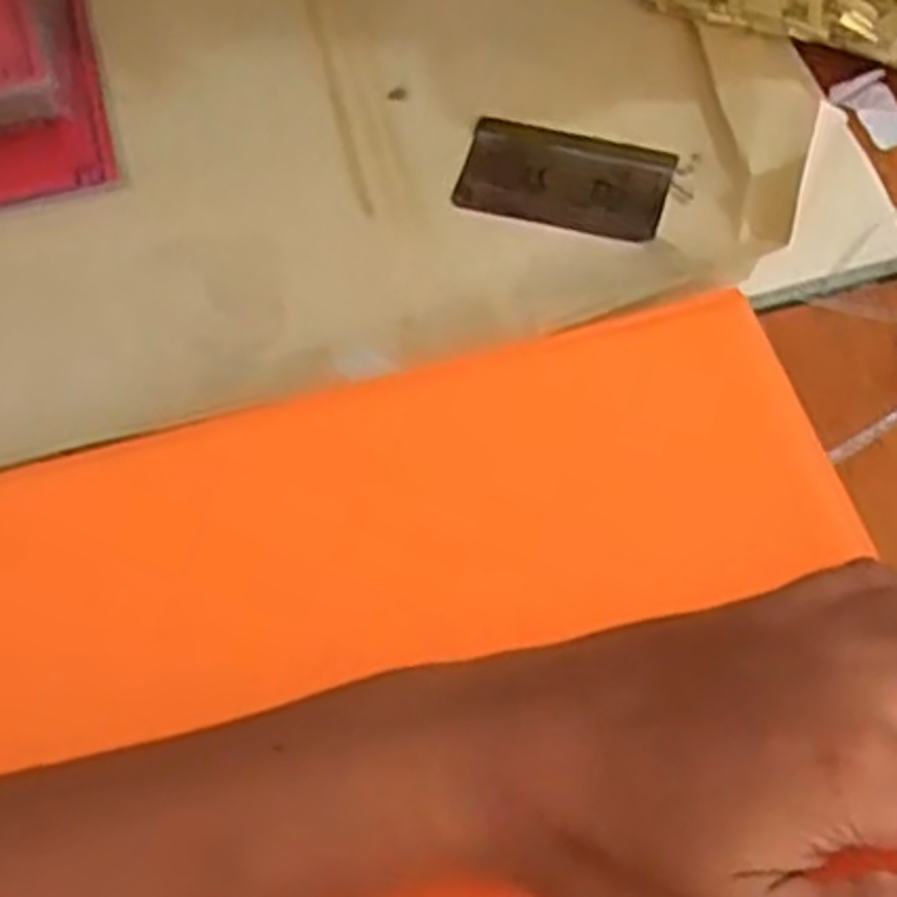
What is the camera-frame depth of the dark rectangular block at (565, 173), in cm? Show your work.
Edges: (463, 161), (666, 203)
Real span across the line of sight ≈ 8.1 cm
Span in pixels = sqrt((666 - 463)^2 + (203 - 161)^2) = 207 px
Focal length ≈ 1190 px
Depth = focal length * real span / span in pixels = 1190 * 8.1 / 207 = 46.6 cm
